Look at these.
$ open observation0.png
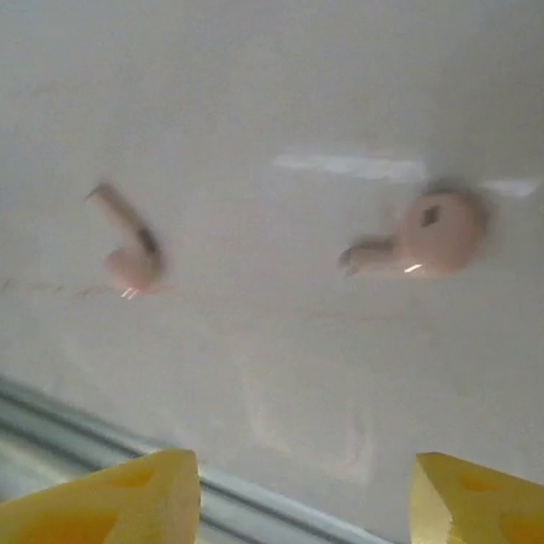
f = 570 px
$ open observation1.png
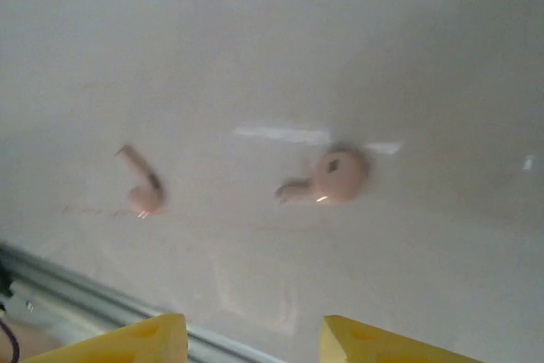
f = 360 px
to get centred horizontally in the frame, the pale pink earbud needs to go right.
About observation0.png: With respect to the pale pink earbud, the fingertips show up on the right side of the frame.
